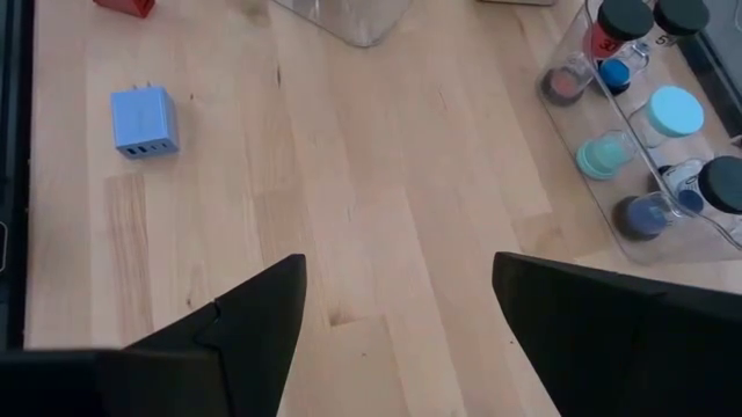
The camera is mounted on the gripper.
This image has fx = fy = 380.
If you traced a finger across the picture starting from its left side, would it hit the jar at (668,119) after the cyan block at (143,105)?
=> yes
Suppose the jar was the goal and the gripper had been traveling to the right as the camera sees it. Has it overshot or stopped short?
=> stopped short
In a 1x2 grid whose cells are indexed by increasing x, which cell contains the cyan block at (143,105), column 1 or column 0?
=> column 0
